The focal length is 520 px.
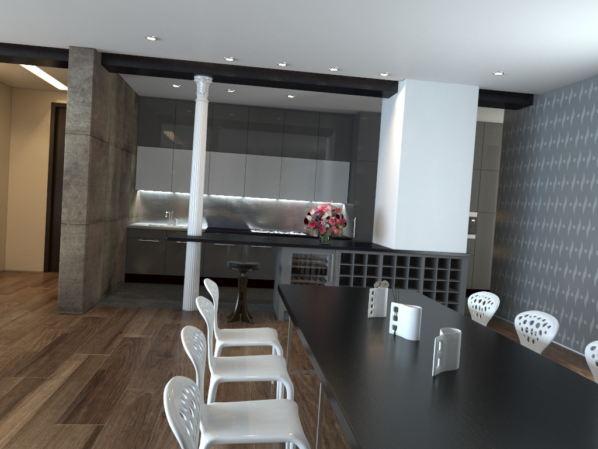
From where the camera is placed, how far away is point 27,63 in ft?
20.5

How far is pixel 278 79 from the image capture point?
6329mm

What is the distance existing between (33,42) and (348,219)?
17.3 ft

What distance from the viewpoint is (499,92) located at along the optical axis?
21.9 ft

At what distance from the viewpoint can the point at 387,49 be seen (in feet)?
16.9

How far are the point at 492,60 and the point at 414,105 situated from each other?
117 cm

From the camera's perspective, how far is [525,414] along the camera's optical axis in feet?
6.02

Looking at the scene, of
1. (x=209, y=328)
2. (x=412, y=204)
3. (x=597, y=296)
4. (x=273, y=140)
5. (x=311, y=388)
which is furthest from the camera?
(x=273, y=140)

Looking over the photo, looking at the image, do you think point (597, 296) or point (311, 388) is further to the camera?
point (597, 296)

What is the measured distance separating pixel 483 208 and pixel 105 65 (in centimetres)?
627

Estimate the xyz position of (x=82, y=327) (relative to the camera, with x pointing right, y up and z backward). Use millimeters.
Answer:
(-2237, -1063, -5341)

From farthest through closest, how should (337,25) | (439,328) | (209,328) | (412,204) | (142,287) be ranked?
(142,287), (412,204), (337,25), (439,328), (209,328)

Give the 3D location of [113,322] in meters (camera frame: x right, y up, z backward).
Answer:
(-2.02, -1.06, -5.64)

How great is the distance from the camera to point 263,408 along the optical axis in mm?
2448

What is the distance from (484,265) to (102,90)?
656 cm

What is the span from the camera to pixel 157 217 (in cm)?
893

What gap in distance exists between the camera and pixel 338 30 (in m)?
4.67

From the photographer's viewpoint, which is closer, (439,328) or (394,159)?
(439,328)

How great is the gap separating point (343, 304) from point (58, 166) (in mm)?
6777

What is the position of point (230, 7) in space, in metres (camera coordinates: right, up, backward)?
(-0.56, 1.79, -4.28)

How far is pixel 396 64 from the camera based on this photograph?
18.4ft

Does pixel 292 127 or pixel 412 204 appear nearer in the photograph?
pixel 412 204

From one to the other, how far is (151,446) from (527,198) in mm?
5630
